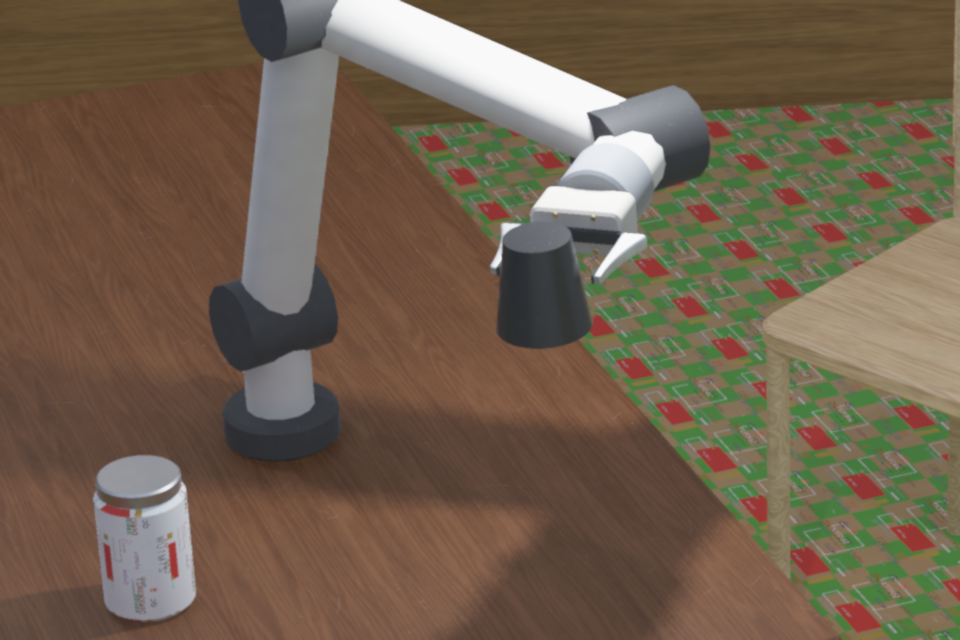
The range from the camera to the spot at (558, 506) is 3.15 m.
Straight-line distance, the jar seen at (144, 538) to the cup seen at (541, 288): 0.46 m.
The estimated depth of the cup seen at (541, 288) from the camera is 2.74 m.
